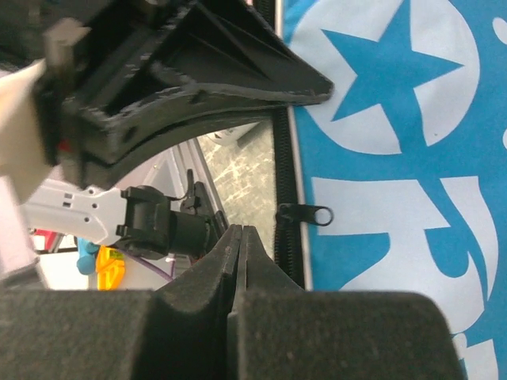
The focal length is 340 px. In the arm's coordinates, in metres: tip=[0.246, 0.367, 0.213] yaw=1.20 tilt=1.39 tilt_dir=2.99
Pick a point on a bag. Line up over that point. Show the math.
Bag: at (425, 153)
Spot straight below the gripper: (242, 231)
Error right in the picture ≈ 0.052 m
Error up in the picture ≈ 0.045 m
Picture right, in the arm's axes = (cos(yaw), sin(yaw)) = (cos(1.20), sin(1.20)) = (0.362, 0.932)
Picture up, in the arm's axes = (-sin(yaw), cos(yaw)) = (-0.932, 0.362)
Move = error right * picture right + error up * picture up = 0.052 * (0.362, 0.932) + 0.045 * (-0.932, 0.362) = (-0.023, 0.065) m
Goal = tip + move = (0.246, 0.367) + (-0.023, 0.065) = (0.223, 0.432) m
Distance to move = sqrt((-0.023)^2 + 0.065^2) = 0.069 m
Lined up before the move (within 0.02 m)? 0.069 >= 0.02, so no
